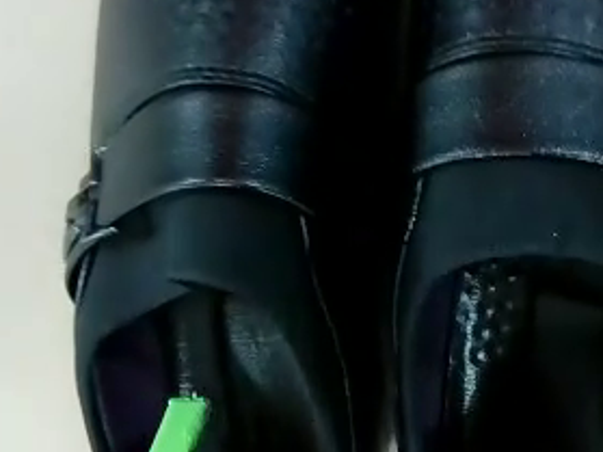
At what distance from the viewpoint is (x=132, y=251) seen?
0.510 feet

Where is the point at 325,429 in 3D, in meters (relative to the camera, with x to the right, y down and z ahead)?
(0.004, 0.040, 0.151)

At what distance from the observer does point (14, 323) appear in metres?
0.279

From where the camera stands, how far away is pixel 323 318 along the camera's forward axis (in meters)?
0.151

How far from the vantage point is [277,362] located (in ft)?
0.485

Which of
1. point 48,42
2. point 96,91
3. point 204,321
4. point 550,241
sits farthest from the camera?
point 48,42

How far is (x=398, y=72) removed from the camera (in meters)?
0.175

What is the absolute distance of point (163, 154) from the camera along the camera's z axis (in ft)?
0.507

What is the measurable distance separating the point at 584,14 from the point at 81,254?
4.55 inches

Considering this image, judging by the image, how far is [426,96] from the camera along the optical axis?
14.9cm

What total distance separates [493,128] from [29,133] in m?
0.178

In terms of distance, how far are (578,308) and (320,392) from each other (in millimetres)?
52

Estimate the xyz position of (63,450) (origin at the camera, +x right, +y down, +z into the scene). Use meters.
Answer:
(-0.094, 0.087, 0.289)

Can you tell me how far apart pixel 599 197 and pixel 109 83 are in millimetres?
110

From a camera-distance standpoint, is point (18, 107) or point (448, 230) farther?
point (18, 107)

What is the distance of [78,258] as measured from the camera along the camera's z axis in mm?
169

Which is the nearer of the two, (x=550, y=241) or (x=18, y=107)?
(x=550, y=241)

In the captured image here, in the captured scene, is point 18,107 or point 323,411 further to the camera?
point 18,107

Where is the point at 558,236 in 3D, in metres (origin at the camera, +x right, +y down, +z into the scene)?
(0.043, 0.002, 0.127)

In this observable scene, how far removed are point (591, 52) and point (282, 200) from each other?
0.065 metres

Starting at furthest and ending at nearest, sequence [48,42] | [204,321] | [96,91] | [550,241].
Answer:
[48,42] → [96,91] → [204,321] → [550,241]

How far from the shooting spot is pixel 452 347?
13.7 cm

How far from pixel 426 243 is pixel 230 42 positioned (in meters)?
0.058
